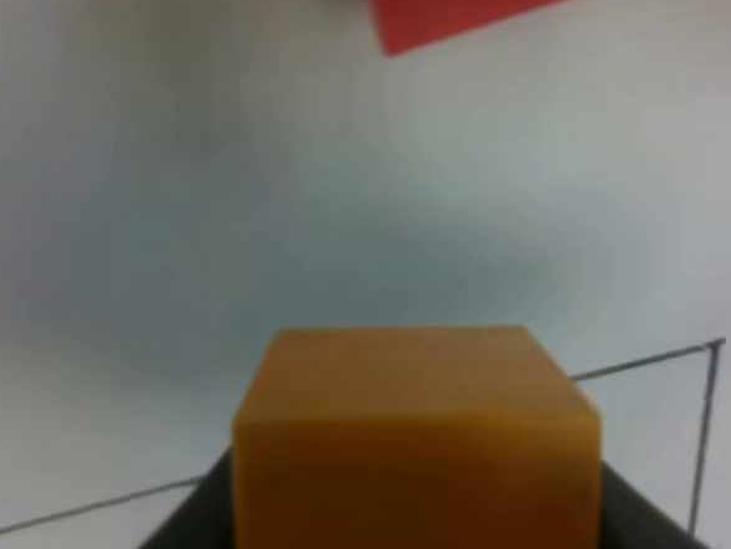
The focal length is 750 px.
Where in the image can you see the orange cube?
[417,417]

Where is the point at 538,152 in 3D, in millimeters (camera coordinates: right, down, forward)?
(37, -27, 163)

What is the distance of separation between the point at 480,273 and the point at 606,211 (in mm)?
33

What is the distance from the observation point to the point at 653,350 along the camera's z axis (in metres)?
0.21

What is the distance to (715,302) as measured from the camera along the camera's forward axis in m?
0.20

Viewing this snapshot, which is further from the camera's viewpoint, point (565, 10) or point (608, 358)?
point (608, 358)

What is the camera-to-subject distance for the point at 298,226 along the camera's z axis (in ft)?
0.54

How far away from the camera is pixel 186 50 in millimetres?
136

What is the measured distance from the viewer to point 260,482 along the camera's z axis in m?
0.09

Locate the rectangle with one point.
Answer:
(704, 431)

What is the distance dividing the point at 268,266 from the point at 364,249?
0.073 feet

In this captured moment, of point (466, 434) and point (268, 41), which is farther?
point (268, 41)

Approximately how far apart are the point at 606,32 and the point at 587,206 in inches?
1.66

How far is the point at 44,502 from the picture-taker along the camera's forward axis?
95mm

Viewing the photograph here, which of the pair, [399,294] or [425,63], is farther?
[399,294]

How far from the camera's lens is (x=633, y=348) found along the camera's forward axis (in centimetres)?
20.9

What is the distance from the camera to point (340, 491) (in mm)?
89

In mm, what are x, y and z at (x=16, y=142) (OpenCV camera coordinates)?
(-65, -24, 140)

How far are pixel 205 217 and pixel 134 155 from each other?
0.064ft
